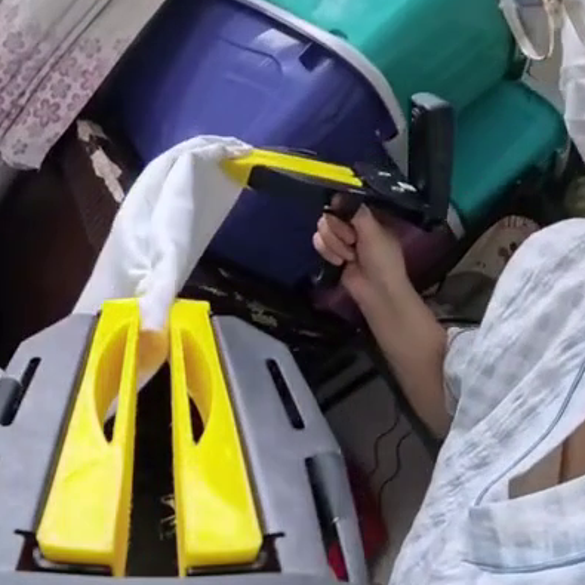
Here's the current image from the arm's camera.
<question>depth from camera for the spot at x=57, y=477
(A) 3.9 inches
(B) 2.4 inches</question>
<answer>B</answer>
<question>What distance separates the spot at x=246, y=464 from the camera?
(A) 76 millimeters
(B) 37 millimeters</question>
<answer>A</answer>
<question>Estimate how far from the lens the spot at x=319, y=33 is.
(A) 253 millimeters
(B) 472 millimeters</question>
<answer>B</answer>
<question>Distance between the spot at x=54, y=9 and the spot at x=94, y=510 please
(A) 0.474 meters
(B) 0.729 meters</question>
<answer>B</answer>
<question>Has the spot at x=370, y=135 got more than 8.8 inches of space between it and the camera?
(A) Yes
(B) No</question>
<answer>A</answer>
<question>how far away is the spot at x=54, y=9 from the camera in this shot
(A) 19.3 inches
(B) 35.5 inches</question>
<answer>A</answer>
